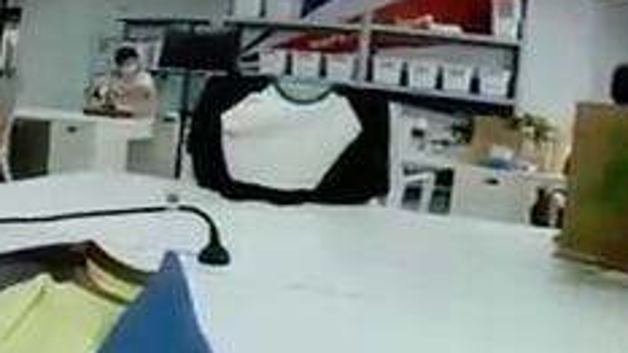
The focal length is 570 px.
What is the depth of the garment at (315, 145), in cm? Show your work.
Real size ≈ 46.3 cm
Opposite edges: (190, 133), (388, 152)
Apparent size = √((388 - 190)² + (152 - 133)²) = 199 px
Distance = focal length × real size / apparent size = 570 × 46.3 / 199 = 132.6 cm
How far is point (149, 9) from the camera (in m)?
5.732
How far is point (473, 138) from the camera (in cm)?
323.4
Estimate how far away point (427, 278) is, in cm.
66.8
